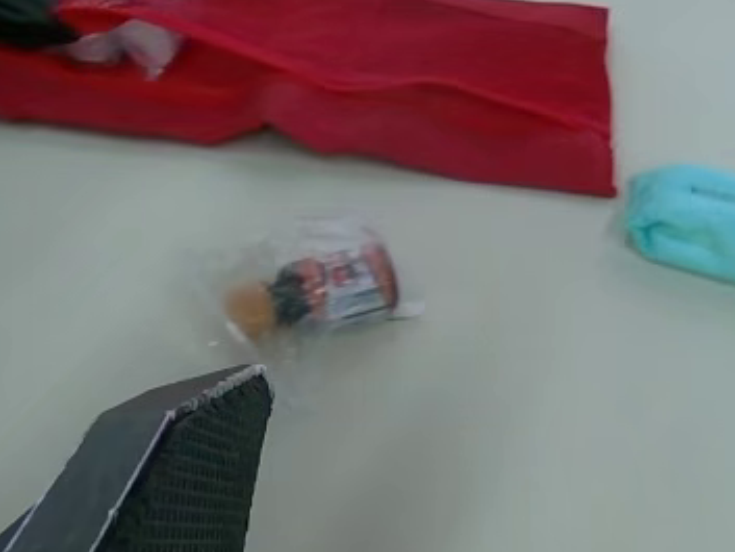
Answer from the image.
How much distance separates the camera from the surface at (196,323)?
Roughly 303 mm.
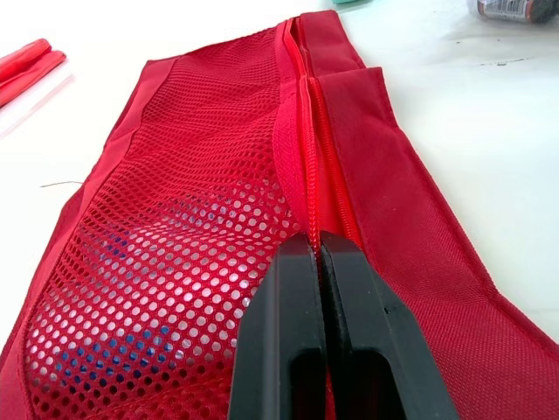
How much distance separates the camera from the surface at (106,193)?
Roughly 156 mm.
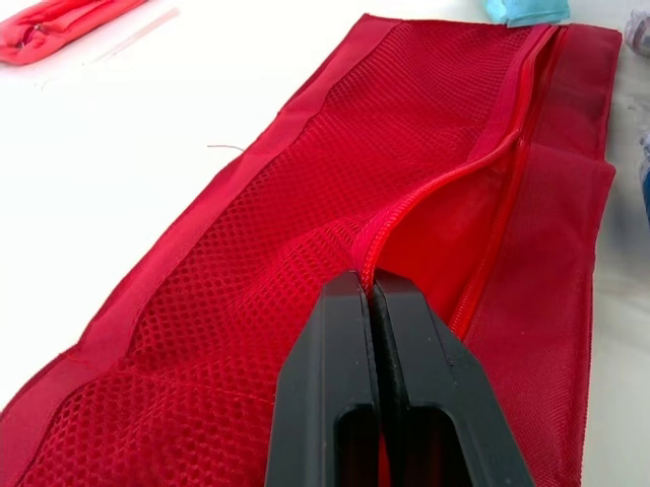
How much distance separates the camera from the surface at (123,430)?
Roughly 102 mm.
